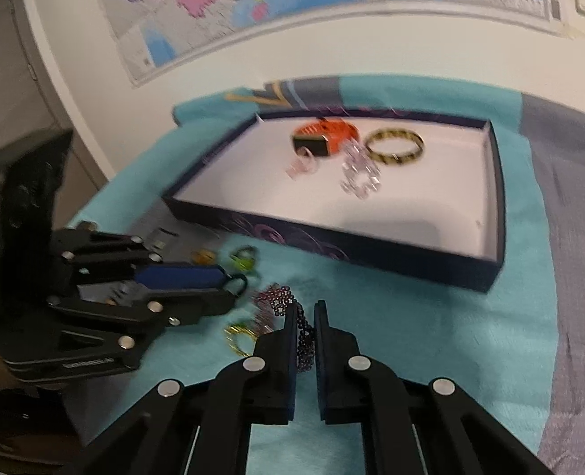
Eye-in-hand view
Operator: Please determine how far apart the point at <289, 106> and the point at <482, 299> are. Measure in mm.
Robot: 402 mm
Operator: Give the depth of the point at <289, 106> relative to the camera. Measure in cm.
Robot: 41.8 cm
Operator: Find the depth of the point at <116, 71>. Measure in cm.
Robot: 59.4 cm
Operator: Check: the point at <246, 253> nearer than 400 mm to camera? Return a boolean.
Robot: true
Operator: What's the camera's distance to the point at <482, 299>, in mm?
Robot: 129 mm
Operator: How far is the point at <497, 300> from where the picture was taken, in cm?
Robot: 12.5 cm
